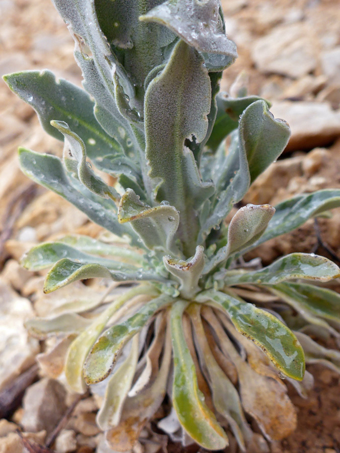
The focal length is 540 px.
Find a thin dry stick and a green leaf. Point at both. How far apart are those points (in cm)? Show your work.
Thin dry stick: pixel (63, 421), depth ≈ 22.2 cm
Green leaf: pixel (171, 134), depth ≈ 17.5 cm
Difference across the image ≈ 11.8 cm
Depth difference = 22.2 - 17.5 = 4.7 cm
Straight-line distance = √(difference across the image² + depth difference²) = √(11.8² + 4.7²) = 12.7 cm
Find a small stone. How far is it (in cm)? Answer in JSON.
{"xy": [286, 51], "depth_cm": 38.8}
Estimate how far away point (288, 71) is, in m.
0.380
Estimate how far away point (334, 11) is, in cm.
41.6
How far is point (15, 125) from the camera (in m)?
0.411
